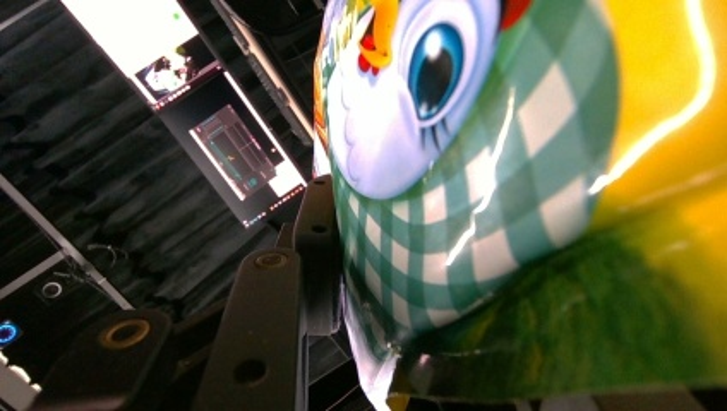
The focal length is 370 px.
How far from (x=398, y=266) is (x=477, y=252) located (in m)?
0.019

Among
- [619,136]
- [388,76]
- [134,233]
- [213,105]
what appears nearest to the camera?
[619,136]

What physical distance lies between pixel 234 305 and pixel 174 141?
2.000m

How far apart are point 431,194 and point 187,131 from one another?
1800 millimetres

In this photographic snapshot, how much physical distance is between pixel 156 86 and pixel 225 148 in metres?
0.386

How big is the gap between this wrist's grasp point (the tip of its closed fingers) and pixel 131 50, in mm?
1892

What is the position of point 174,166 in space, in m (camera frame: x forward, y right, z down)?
(1.844, -0.942, -0.193)

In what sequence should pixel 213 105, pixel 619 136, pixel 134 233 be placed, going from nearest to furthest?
pixel 619 136 → pixel 213 105 → pixel 134 233

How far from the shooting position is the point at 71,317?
6.145 ft

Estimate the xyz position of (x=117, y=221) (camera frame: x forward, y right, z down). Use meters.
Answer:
(1.856, -1.236, 0.080)

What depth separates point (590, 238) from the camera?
0.051 m

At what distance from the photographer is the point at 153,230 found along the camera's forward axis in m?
1.881

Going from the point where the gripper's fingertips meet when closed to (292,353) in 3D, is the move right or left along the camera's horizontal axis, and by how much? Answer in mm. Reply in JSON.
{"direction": "left", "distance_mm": 21}

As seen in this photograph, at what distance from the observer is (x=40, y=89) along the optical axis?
5.708 feet

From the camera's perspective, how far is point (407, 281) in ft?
0.240

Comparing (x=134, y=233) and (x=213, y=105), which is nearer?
(x=213, y=105)

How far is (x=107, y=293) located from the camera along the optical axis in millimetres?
1883

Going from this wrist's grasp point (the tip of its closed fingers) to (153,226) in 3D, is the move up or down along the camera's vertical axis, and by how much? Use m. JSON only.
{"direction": "down", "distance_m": 0.100}

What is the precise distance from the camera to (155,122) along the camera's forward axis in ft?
5.908

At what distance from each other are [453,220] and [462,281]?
1.1 cm

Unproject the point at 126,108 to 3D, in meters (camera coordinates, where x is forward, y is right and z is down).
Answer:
(1.778, -1.143, -0.468)

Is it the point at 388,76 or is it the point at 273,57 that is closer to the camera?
the point at 388,76

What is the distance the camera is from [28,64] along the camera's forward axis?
5.644 feet

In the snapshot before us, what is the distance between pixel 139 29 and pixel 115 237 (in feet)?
3.283

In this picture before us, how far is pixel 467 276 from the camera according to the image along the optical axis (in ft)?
0.207

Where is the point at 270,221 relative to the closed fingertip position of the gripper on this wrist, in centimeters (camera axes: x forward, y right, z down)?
(164.1, -45.0, 6.8)

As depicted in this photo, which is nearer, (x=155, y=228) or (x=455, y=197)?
(x=455, y=197)
